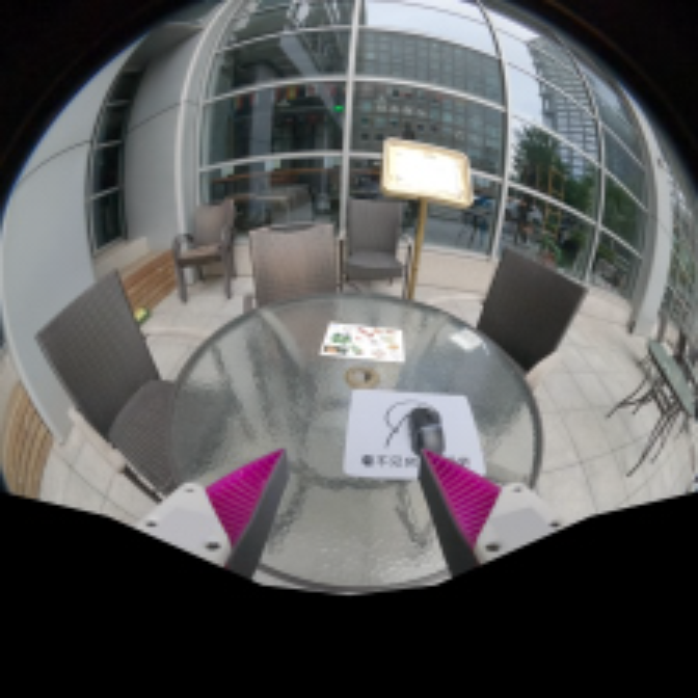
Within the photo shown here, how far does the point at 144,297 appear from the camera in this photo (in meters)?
2.324

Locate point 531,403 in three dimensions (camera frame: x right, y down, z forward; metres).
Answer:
(0.457, 0.139, 0.564)

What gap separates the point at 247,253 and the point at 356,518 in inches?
126.49

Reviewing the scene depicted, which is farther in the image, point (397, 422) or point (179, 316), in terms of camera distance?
point (179, 316)

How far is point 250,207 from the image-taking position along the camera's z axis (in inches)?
113.83

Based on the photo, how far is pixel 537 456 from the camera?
43.9cm

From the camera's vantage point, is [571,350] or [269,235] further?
[571,350]

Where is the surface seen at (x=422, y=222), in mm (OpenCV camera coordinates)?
(352, -607, 1193)

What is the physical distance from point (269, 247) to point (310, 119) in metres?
2.123

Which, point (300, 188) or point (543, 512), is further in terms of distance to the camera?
point (300, 188)

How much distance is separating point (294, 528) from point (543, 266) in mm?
1421

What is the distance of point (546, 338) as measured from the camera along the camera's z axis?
3.473 ft

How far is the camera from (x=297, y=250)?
1483 millimetres

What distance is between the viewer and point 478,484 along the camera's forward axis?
105 mm

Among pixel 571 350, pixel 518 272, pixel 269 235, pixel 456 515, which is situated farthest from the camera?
pixel 571 350

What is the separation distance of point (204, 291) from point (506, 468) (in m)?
3.182

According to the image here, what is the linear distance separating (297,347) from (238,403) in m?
0.232

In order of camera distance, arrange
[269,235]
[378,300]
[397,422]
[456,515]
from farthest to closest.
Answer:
[269,235] > [378,300] > [397,422] > [456,515]

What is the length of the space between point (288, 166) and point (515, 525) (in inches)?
132.83

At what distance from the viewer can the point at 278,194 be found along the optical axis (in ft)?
9.149

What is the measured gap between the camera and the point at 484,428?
1.679 feet

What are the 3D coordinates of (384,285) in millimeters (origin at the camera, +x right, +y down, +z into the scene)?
(393, -704, 2984)

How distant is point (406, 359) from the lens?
2.265ft
